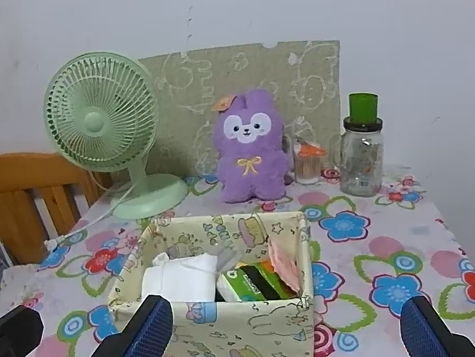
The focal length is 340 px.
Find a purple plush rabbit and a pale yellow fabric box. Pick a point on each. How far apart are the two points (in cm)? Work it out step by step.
Purple plush rabbit: at (250, 148), depth ≈ 62.0 cm
Pale yellow fabric box: at (227, 332), depth ≈ 29.4 cm
Gap in the image plane ≈ 22.3 cm
Depth gap = 62.0 - 29.4 = 32.6 cm
Distance = √(gap in the image plane² + depth gap²) = √(22.3² + 32.6²) = 39.5 cm
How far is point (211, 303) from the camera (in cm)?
28.2
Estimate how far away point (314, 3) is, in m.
0.588
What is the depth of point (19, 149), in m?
0.731
